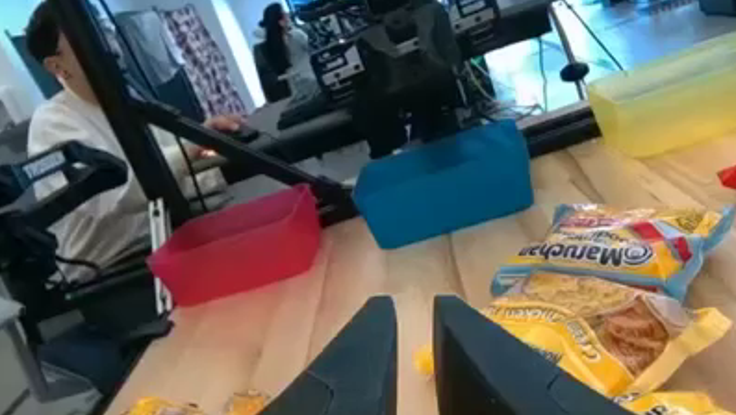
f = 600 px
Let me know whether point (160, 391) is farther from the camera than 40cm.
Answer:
Yes
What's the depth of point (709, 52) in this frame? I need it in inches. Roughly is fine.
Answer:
I'd say 27in.
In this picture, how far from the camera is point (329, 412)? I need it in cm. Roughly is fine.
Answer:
6cm or so.
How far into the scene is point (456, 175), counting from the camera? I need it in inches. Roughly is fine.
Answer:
Depth: 23in.
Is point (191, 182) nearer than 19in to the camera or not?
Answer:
No
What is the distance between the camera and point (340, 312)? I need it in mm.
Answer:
That's 547mm.
